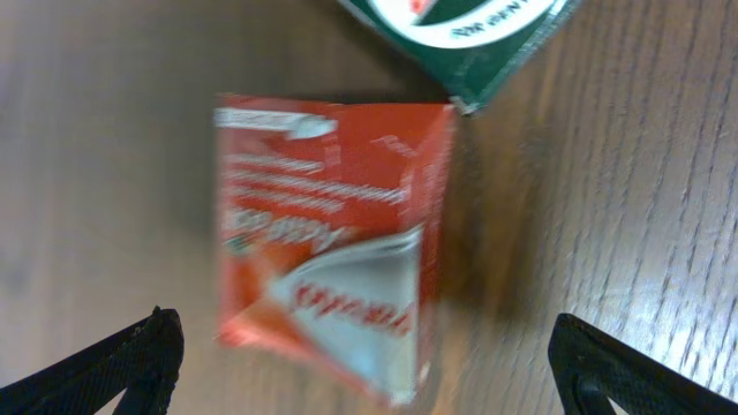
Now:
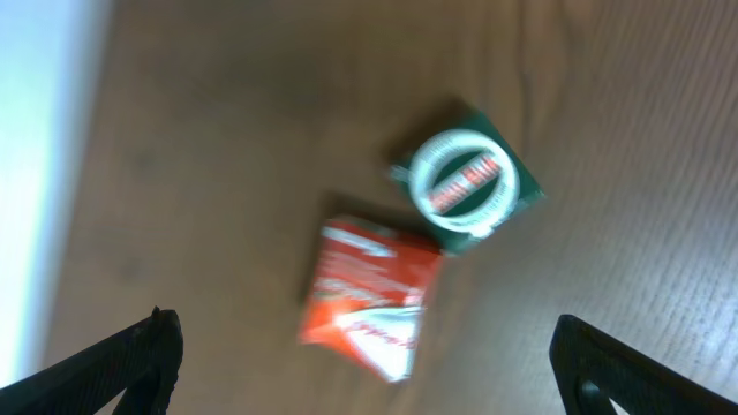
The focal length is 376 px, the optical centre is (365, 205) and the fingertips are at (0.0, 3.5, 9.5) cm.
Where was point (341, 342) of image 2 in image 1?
[287, 336]
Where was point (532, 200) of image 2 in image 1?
out of view
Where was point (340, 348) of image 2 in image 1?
[290, 348]
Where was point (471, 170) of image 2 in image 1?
out of view
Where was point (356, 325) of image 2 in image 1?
[303, 296]
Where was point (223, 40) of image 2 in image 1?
out of view
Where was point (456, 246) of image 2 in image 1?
[478, 80]
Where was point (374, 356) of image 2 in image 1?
[349, 357]
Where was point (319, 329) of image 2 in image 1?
[243, 316]
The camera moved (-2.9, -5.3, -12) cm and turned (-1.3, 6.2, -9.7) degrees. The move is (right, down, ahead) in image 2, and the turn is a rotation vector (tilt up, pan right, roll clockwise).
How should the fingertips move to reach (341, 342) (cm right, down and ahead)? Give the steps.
Match in image 1: (287, 336)
Lens distortion: small
Corrected for the turn = (287, 336) rotated by (1.3, -6.2, 9.7) degrees = (223, 312)
Disparity in x = 223 − 341 = -118 px
Pixels from centre = 223 − 365 = -142 px
Depth = (focal length × move right − pixels from centre × move ahead) / disparity = (376 × (-2.9) − (-142) × (-12)) / (-118) = (-1090.4 − 1704) / (-118) = -2794.4 / (-118) = 23.7 cm
Right of the camera = (x − centre x) × depth / focal length = (341 − 365) × 23.7 / 376 = -1.5 cm
Down from the camera = (y − centre y) × depth / focal length = (342 − 205) × 23.7 / 376 = 8.6 cm
From the fingertips = (right, down, depth) − fingertips = (-1.5, 8.6, 23.7) − (0.0, 3.5, 9.5) = (-1.5, 5.1, 14.2) cm
Between the fingers? no
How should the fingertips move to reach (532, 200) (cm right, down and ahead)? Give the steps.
Match in image 1: out of view, so can't triangulate
Depth ≈ 20.4 cm
Right of the camera = (x − centre x) × depth / focal length = (532 − 365) × 20.4 / 376 = 9.1 cm
Down from the camera = (y − centre y) × depth / focal length = (200 − 205) × 20.4 / 376 = -0.3 cm
From the fingertips = (right, down, depth) − fingertips = (9.1, -0.3, 20.4) − (0.0, 3.5, 9.5) = (9.1, -3.8, 10.9) cm
Between the fingers? no
